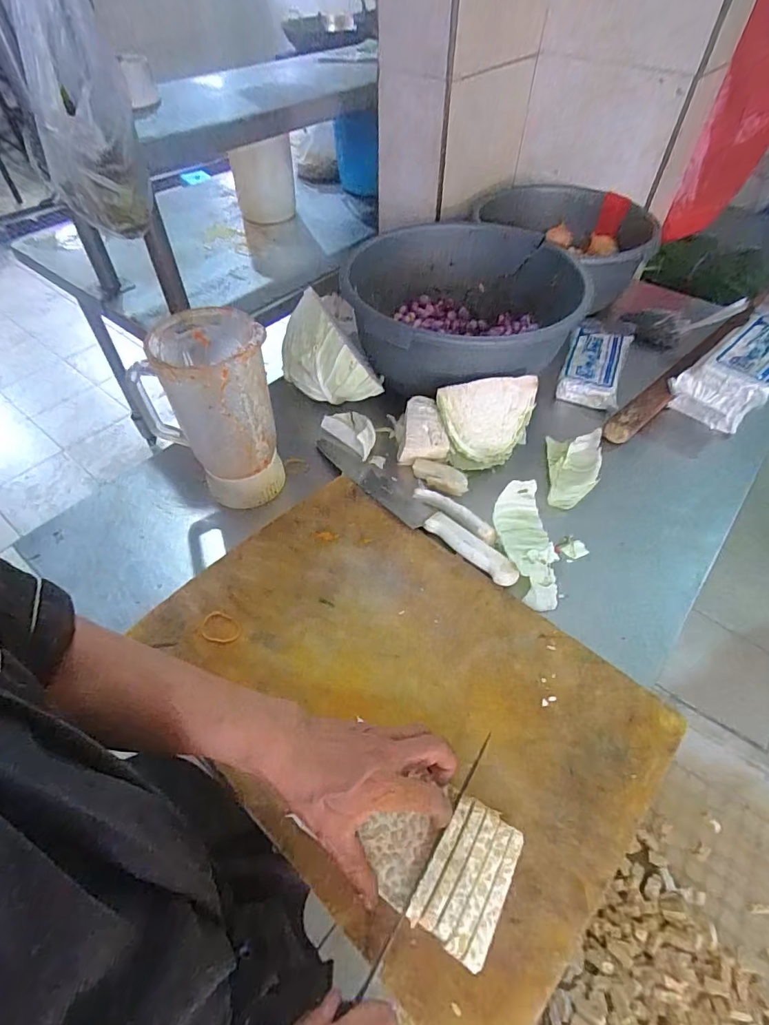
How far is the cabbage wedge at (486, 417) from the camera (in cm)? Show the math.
Edges: (436, 406), (535, 406)
Physical size ≈ 14.5 cm
Apparent size = 535 − 436 = 99 px
Focal length ≈ 490 px
Distance from the camera = focal length × physical size / apparent size = 490 × 14.5 / 99 = 71.8 cm
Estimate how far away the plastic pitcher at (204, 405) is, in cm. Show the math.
Edges: (226, 307), (227, 508)
Physical size ≈ 24.8 cm
Apparent size = √((227 − 226)² + (508 − 307)²) = 201 px
Distance from the camera = focal length × physical size / apparent size = 490 × 24.8 / 201 = 60.5 cm
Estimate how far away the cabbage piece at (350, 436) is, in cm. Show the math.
Edges: (324, 416), (372, 450)
Physical size ≈ 8.9 cm
Apparent size = √((372 − 324)² + (450 − 416)²) = 59 px
Distance from the camera = focal length × physical size / apparent size = 490 × 8.9 / 59 = 73.9 cm
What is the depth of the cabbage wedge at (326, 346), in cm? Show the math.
Edges: (334, 295), (334, 405)
Physical size ≈ 16.8 cm
Apparent size = 405 − 295 = 110 px
Distance from the camera = focal length × physical size / apparent size = 490 × 16.8 / 110 = 74.8 cm
